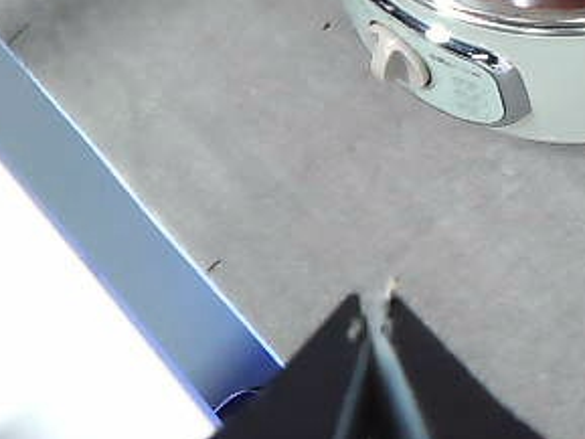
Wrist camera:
The distance from the camera to pixel (527, 219) is 18.6 inches.
The distance from the camera to pixel (25, 227) is 22.0 inches.
The distance separating pixel (7, 189) and pixel (39, 245) is roughly 1.8 inches.
In the real scene, pixel (25, 227) and pixel (547, 310) are separated by 12.1 inches, point to point.
Straight-line distance, pixel (201, 274) to pixel (527, 219): 7.0 inches.
From the camera's viewpoint, the closer of pixel (7, 189) and pixel (547, 310) is pixel (547, 310).
The z-distance from the camera to pixel (39, 245) is 21.7 inches.
